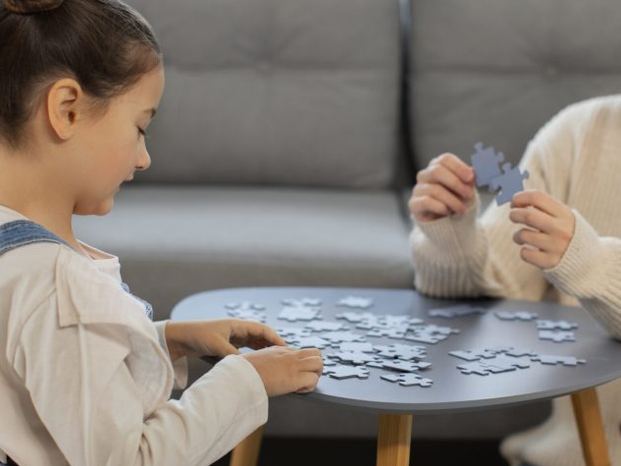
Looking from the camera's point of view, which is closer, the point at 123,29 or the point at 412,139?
the point at 123,29

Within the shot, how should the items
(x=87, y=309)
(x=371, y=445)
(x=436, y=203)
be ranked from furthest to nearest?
(x=371, y=445), (x=436, y=203), (x=87, y=309)

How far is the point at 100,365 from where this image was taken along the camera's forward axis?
3.32ft

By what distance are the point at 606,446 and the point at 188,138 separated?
1465mm

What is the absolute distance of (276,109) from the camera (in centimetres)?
267

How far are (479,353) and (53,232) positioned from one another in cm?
54

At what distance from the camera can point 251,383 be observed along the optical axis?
3.67 feet

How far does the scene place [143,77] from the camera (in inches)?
43.8

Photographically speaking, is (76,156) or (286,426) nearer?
(76,156)

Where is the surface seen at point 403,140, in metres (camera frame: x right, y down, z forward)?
(0.25, -0.25, 2.91)

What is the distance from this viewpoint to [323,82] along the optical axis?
2.69m

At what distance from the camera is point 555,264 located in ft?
4.50

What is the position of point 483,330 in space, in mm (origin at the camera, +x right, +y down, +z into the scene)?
(234, 132, 1449)

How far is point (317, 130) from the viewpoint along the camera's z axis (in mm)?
2670

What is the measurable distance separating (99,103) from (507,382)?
55cm

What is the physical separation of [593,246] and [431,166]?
0.29 metres

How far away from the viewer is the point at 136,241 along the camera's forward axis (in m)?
2.11

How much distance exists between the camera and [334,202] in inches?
99.8

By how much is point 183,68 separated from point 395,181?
65 centimetres

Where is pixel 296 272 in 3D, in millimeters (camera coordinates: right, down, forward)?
(-26, 76, 2080)

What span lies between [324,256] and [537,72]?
0.91 m

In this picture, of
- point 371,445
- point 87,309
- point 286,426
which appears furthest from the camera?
point 371,445

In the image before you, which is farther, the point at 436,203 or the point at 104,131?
the point at 436,203
